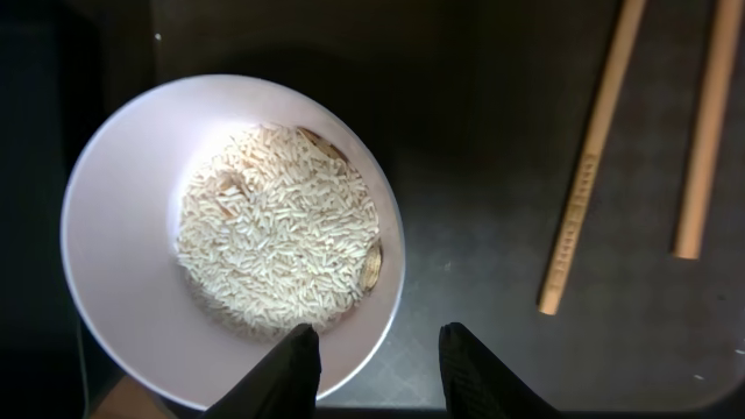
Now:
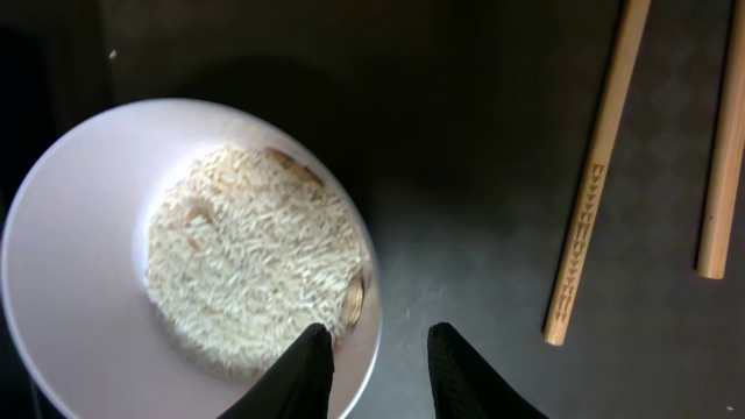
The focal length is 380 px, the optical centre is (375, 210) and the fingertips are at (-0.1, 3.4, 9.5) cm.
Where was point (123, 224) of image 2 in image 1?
[161, 192]
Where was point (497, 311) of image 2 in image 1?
[497, 283]
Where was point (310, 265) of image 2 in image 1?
[333, 234]
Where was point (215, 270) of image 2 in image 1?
[246, 236]
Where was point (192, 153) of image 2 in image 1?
[228, 128]
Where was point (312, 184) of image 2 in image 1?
[338, 161]
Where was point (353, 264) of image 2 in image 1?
[372, 234]
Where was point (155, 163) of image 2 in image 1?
[194, 137]
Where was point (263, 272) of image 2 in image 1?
[290, 239]
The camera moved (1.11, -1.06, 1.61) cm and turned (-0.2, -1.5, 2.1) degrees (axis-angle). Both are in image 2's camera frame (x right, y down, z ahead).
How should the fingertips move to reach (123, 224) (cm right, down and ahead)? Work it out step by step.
Match in image 1: (161, 192)
Lens distortion: small
Without the rotation = (161, 192) rotated by (0.2, 1.5, -2.1) degrees = (173, 198)
Disparity in x = 173 - 123 = 50 px
Pixels from centre = 173 - 375 = -202 px
Depth = (focal length * move right - pixels from centre * move ahead) / disparity = (380 * 1.11 - (-202) * 1.61) / 50 = (421.8 - (-325.22)) / 50 = 747.02 / 50 = 14.9 cm
Right of the camera = (x - centre x) * depth / focal length = (123 - 375) * 14.9 / 380 = -9.9 cm
Down from the camera = (y - centre y) * depth / focal length = (224 - 210) * 14.9 / 380 = 0.5 cm
Offset = (right, down, depth) - fingertips = (-9.9, 0.5, 14.9) - (-0.1, 3.4, 9.5) = (-9.8, -2.9, 5.4) cm
Is that point where the fingertips would close? no
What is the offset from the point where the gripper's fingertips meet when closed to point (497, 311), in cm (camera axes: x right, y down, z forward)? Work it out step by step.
Match in image 1: (497, 283)
Lens distortion: small
Without the rotation = (497, 283) rotated by (0.2, 1.5, -2.1) degrees = (511, 278)
Disparity in y = 278 - 311 = -33 px
Pixels from centre = 278 - 210 = 68 px
Depth = (focal length * move down - pixels from centre * move ahead) / disparity = (380 * (-1.06) - 68 * 1.61) / (-33) = (-402.8 - 109.48) / (-33) = -512.28 / (-33) = 15.5 cm
Right of the camera = (x - centre x) * depth / focal length = (497 - 375) * 15.5 / 380 = 5.0 cm
Down from the camera = (y - centre y) * depth / focal length = (311 - 210) * 15.5 / 380 = 4.1 cm
Offset = (right, down, depth) - fingertips = (5.0, 4.1, 15.5) - (-0.1, 3.4, 9.5) = (5.1, 0.7, 6.0) cm
Is that point where the fingertips would close? no
